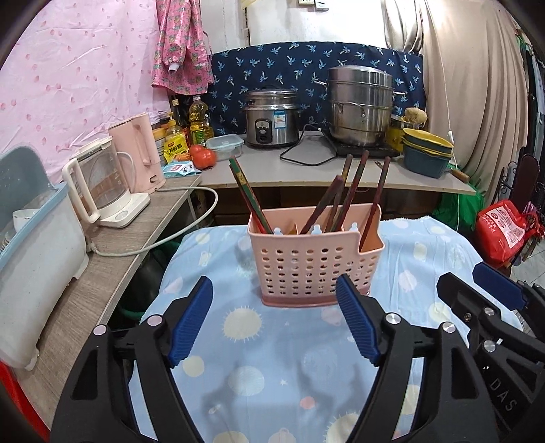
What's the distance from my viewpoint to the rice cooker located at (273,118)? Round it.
Close to 0.78 m.
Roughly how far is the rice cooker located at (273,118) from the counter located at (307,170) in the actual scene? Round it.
Approximately 0.30 m.
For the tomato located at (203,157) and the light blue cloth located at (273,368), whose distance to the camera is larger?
I think the tomato.
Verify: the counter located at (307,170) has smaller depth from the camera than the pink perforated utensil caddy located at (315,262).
No.
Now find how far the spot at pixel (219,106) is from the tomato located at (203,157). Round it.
Around 0.53 m, point to point.
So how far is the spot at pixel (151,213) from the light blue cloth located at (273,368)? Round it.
Looks like 0.45 m.
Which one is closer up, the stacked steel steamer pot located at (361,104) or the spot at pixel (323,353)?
The spot at pixel (323,353) is the nearer one.
